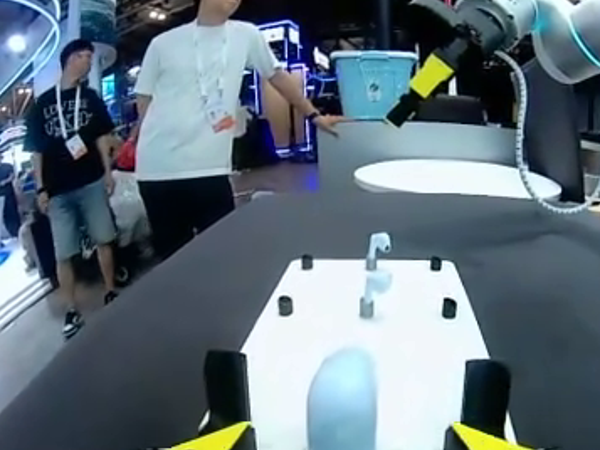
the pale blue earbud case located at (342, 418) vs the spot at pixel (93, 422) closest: the pale blue earbud case located at (342, 418)
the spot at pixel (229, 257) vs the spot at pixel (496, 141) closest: the spot at pixel (229, 257)
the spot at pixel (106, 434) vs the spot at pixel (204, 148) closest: the spot at pixel (106, 434)
